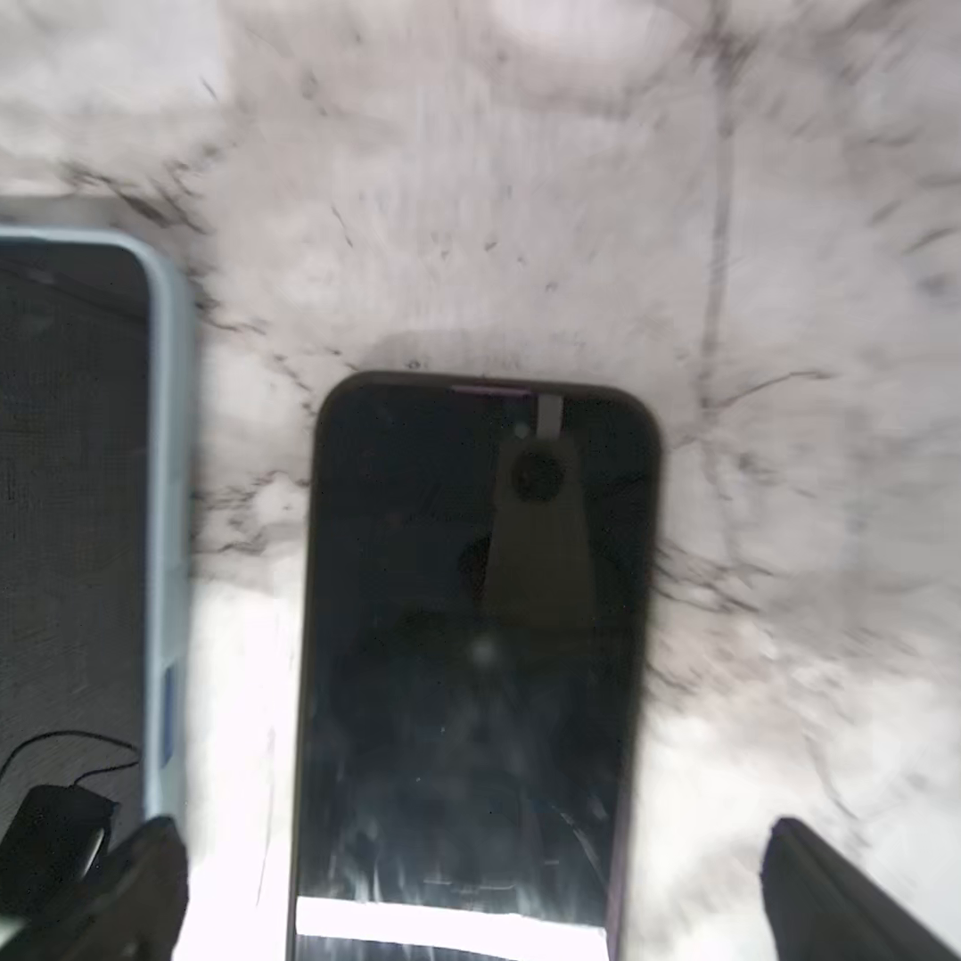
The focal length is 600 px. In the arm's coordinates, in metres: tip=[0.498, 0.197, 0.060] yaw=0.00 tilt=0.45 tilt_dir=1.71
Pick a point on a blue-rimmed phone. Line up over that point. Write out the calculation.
Blue-rimmed phone: at (12, 555)
Going straight down, the gripper lands at: (483, 745)
Gap right in the image ≈ -0.103 m
Gap up in the image ≈ 0.041 m
Image right, in the arm's axes = (cos(yaw), sin(yaw)) = (cos(0.00), sin(0.00)) = (1.000, 0.000)
Image up, in the arm's axes = (-sin(yaw), cos(yaw)) = (0.000, 1.000)
Move = gap right × image right + gap up × image up = -0.103 × (1.000, 0.000) + 0.041 × (0.000, 1.000) = (-0.103, 0.041) m
Target = tip + move = (0.498, 0.197) + (-0.103, 0.041) = (0.395, 0.238) m
Length of the move = √((-0.103)² + 0.041²) = 0.111 m
Lined up before the move (within 0.02 m)? 0.111 ≥ 0.02, so no
